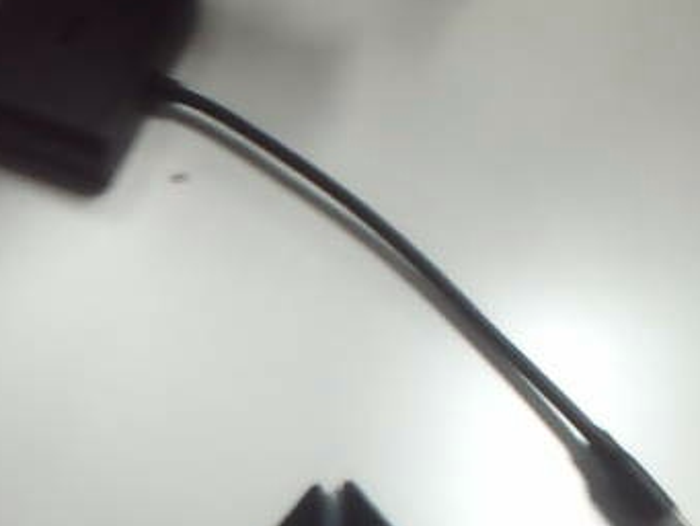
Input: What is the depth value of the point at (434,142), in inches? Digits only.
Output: 11.4
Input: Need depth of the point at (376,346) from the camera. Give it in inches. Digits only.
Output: 10.1
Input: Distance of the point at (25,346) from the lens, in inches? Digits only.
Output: 9.6
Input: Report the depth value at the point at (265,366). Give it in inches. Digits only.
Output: 9.8
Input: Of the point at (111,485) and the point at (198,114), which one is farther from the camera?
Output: point at (198,114)
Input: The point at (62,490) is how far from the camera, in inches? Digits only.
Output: 9.0
